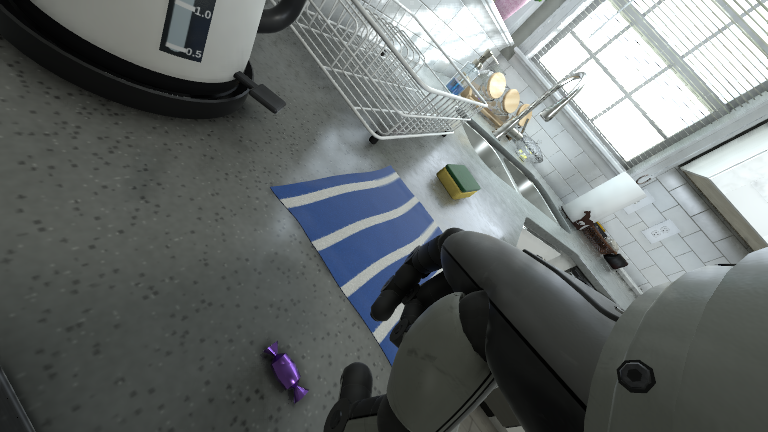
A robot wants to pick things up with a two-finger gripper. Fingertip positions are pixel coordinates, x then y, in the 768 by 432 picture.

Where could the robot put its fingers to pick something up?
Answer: [[258, 392], [304, 356]]

